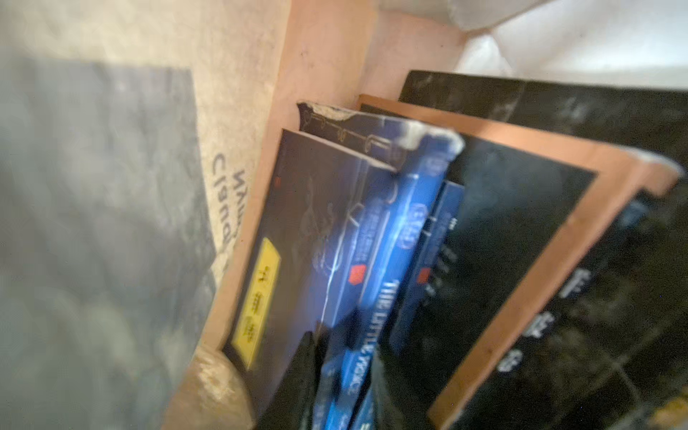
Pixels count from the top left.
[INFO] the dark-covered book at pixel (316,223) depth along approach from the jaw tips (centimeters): 3
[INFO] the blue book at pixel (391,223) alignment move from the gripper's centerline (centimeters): right by 2, up by 4
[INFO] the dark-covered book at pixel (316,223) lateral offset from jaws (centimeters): left by 1
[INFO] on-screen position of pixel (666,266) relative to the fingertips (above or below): above
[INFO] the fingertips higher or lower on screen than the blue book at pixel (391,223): lower
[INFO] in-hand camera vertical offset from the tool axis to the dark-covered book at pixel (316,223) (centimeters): up by 3
